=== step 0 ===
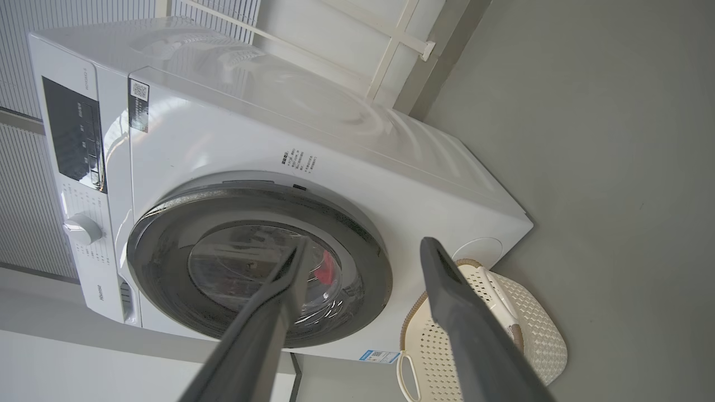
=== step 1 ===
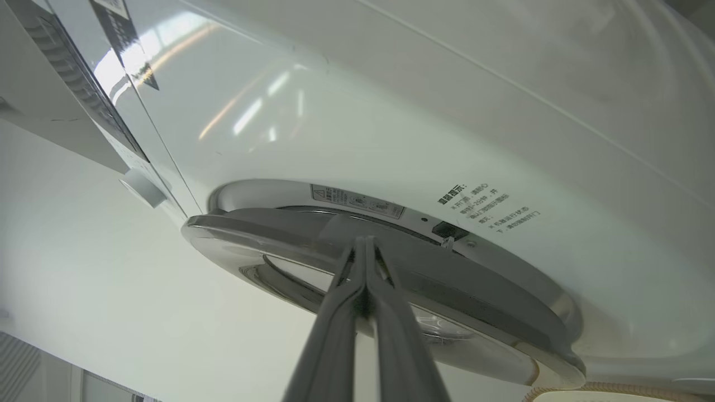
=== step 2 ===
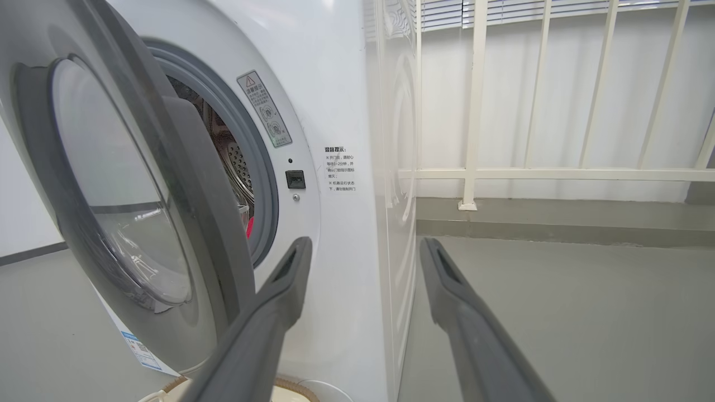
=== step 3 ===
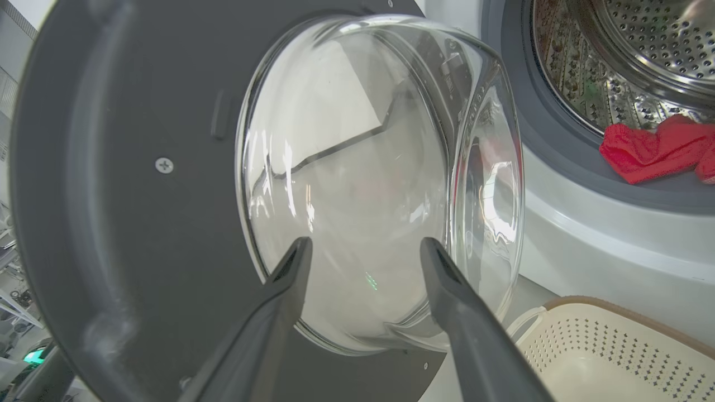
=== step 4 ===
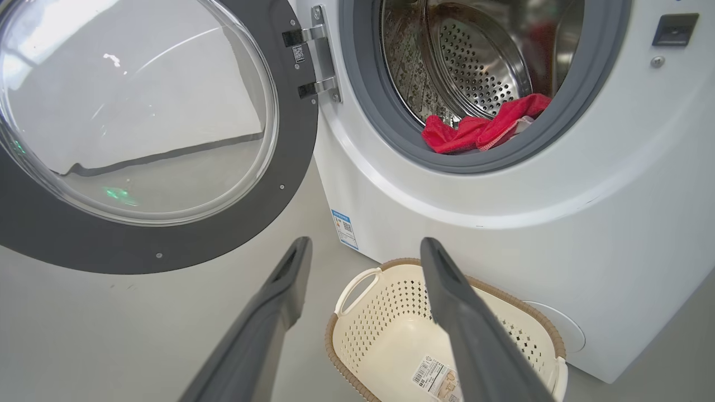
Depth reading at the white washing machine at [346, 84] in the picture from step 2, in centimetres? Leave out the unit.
24.1

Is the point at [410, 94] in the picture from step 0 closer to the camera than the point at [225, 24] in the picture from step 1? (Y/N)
N

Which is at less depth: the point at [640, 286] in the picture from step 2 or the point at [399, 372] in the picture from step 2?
point at [399, 372] in the picture from step 2

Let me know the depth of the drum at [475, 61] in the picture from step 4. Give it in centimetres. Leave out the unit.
57.5

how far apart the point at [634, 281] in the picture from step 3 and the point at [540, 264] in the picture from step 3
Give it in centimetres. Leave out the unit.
15.3

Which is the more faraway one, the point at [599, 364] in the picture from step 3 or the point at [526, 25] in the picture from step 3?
point at [599, 364] in the picture from step 3

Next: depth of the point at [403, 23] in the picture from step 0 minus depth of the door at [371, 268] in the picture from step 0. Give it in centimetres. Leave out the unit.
53.0

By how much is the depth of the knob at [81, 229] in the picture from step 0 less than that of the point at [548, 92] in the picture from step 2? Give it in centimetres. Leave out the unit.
48.9

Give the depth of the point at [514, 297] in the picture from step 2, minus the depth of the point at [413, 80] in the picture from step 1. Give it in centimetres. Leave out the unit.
60.6

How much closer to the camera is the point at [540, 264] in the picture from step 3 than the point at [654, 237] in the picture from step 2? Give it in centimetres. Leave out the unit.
32.6

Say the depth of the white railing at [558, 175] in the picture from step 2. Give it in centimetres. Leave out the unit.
94.7

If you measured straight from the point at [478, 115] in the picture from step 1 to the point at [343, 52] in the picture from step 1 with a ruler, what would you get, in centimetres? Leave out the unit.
5.1

